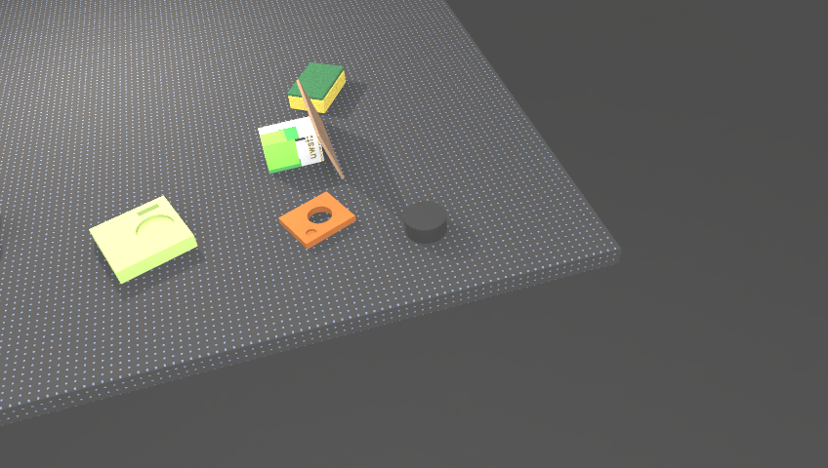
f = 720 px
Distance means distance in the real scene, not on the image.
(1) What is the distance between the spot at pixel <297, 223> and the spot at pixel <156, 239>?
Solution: 17.8 cm
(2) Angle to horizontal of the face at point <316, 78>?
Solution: 0°
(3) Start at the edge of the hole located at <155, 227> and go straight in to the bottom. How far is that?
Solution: 0.5 cm
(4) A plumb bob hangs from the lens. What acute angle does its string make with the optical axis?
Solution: 45°
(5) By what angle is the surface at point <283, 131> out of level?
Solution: 0°
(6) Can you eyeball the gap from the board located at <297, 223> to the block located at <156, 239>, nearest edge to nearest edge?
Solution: 10.8 cm
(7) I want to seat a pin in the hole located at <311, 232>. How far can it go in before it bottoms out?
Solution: 0.3 cm
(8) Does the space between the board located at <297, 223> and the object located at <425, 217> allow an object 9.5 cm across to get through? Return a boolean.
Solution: False
